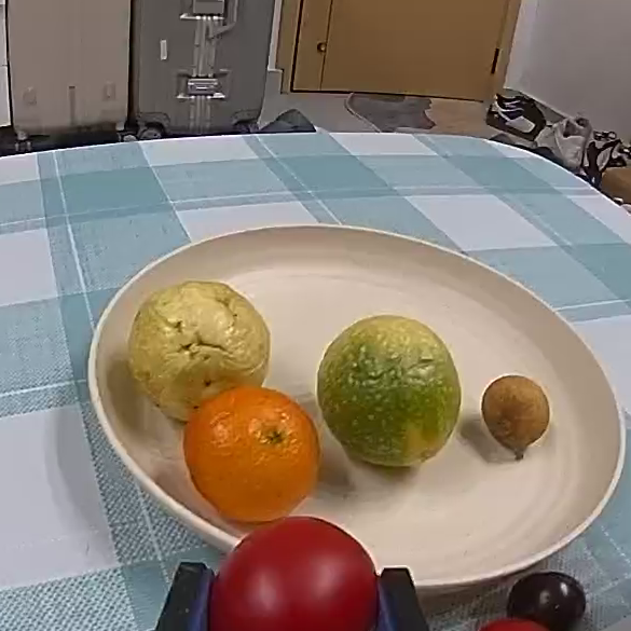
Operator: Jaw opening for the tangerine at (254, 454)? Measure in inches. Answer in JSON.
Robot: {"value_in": 1.8}
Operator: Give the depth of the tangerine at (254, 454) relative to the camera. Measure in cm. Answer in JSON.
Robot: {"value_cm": 20.4}
